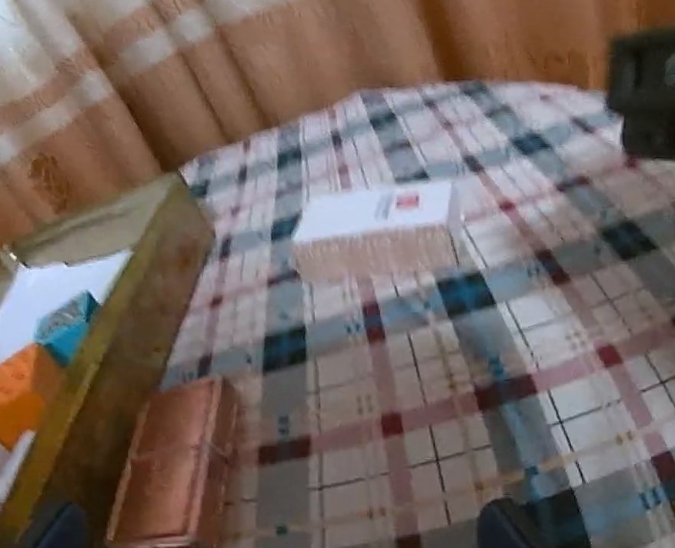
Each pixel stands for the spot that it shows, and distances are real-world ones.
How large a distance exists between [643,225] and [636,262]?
1.03 inches

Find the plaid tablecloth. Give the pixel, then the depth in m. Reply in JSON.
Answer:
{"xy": [449, 459], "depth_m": 0.139}

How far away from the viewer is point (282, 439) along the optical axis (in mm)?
167

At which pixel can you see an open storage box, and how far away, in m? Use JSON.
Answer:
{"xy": [133, 335], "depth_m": 0.204}

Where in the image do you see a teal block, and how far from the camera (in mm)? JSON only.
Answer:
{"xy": [71, 324], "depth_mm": 216}

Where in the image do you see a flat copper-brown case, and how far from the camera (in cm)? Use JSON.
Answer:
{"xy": [179, 466], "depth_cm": 14.9}

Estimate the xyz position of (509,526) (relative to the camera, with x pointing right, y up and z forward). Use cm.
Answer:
(3.9, -5.1, 8.5)

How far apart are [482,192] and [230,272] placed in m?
0.152

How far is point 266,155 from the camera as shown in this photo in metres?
0.391

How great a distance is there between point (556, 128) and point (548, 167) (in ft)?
0.155

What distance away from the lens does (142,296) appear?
0.218m

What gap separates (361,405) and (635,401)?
0.099 m

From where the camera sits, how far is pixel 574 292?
17.4 cm

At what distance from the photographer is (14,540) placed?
0.348ft

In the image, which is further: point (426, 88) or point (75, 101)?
point (75, 101)

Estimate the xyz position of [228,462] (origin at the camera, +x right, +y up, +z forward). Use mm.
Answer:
(-40, -70, 161)

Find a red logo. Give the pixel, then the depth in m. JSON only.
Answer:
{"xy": [409, 203], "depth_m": 0.215}

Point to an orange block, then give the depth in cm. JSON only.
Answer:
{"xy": [18, 393], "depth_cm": 17.2}

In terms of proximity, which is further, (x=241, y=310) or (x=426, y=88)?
(x=426, y=88)

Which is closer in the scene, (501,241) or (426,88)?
(501,241)

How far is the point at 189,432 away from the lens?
0.161m

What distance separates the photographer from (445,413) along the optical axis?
153 mm

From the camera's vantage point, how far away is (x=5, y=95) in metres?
0.439
